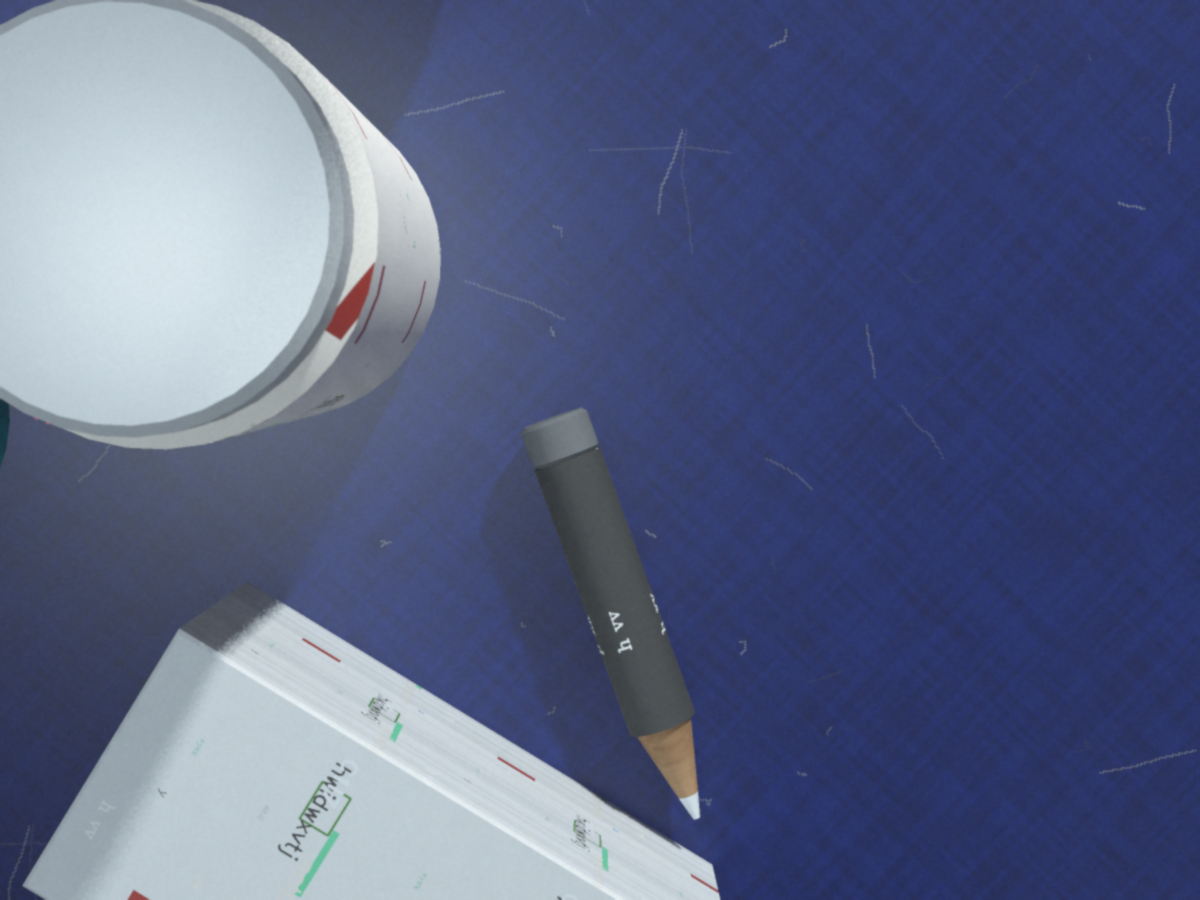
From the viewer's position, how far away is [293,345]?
0.260 m

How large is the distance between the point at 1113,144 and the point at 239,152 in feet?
0.752

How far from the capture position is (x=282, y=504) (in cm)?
40.2

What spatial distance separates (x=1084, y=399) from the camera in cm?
40.2

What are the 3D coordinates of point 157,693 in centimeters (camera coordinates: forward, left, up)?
(33.6, 9.0, -4.9)

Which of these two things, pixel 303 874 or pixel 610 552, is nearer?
pixel 303 874

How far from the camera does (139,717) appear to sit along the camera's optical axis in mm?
337

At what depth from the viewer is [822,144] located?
0.397 meters

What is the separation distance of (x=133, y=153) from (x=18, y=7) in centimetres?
16.4

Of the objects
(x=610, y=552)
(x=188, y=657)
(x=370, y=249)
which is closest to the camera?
(x=370, y=249)

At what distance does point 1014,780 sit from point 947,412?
0.092 metres

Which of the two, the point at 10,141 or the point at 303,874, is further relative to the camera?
the point at 303,874

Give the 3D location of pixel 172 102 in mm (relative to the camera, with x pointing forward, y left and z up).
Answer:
(256, 66, 54)

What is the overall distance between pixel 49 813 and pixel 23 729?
2.2 cm

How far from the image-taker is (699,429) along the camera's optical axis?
40.2cm

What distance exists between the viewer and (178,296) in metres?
0.258

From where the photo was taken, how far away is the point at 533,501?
403 mm

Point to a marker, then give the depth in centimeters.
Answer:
[616, 594], 38.7 centimeters
